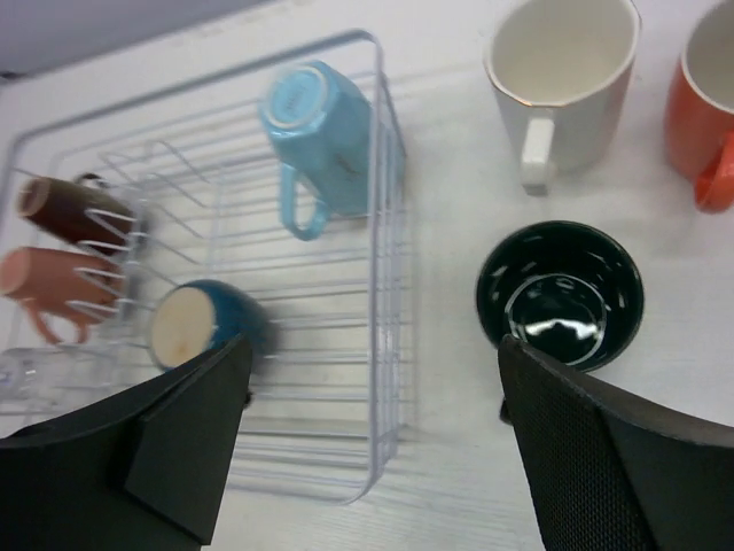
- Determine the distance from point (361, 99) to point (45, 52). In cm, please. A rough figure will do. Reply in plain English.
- The estimated distance from point (45, 52) to point (361, 99) is 68cm.
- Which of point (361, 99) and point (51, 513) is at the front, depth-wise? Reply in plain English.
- In the depth comparison of point (361, 99) and point (51, 513), the closer one is point (51, 513).
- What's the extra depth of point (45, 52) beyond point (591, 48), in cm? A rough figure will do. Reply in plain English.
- Seen from the camera, point (45, 52) lies further off than point (591, 48) by about 41cm.
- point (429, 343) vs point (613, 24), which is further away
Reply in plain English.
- Comparing point (613, 24) and point (429, 343), the more distant object is point (429, 343).
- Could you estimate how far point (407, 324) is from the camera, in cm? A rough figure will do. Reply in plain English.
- Point (407, 324) appears at a camera distance of 37cm.
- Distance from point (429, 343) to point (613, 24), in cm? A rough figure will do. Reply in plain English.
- The actual distance between point (613, 24) and point (429, 343) is close to 24cm.
